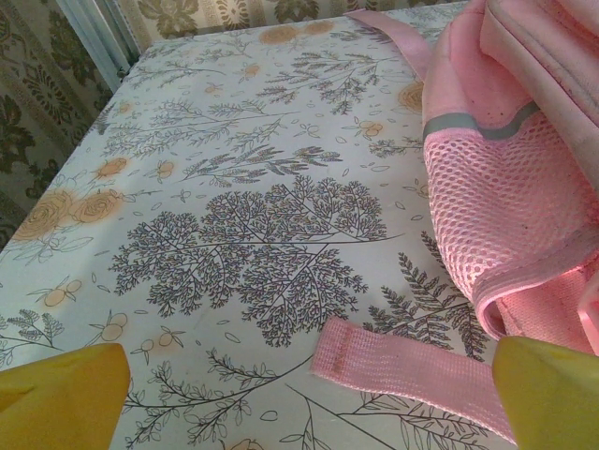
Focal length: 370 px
Along the approach direction, how far must the gripper still advance to reach the pink strap seen at column 402, row 370? A rough figure will do.
Answer:
38 mm.
What horizontal-and-vertical displacement aligns the gripper with the pink strap seen at column 402, row 370? A rough figure will do.
Answer:
39 mm right and 46 mm down.
